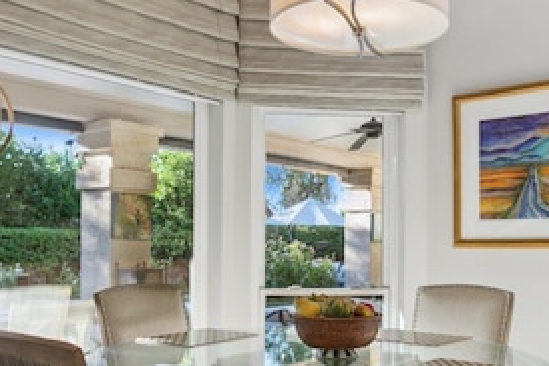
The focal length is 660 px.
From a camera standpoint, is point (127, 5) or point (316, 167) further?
point (316, 167)

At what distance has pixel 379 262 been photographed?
3758 millimetres

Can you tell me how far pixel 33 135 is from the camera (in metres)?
3.05

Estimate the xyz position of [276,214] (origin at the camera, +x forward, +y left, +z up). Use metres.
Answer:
(3.75, -0.02, -0.19)

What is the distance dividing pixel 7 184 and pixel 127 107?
30.0 inches

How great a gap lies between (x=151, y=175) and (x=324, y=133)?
103 centimetres

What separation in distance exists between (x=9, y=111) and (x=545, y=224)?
260 cm

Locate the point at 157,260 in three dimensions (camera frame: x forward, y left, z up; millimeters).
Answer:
(3504, 614, -420)

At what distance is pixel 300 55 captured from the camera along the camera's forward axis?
144 inches

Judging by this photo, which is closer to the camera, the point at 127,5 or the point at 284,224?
the point at 127,5

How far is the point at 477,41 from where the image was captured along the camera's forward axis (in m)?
3.58

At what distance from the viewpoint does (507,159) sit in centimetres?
341

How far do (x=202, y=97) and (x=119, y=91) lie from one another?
442 millimetres

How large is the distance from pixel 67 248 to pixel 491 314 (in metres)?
1.94

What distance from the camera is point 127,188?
3.39 metres

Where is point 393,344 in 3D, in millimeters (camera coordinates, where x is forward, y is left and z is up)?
(2352, -440, -600)

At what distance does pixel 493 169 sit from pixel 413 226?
0.55 metres

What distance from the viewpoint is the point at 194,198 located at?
3.69 metres

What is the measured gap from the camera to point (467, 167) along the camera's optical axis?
355cm

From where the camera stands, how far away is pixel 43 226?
3023mm
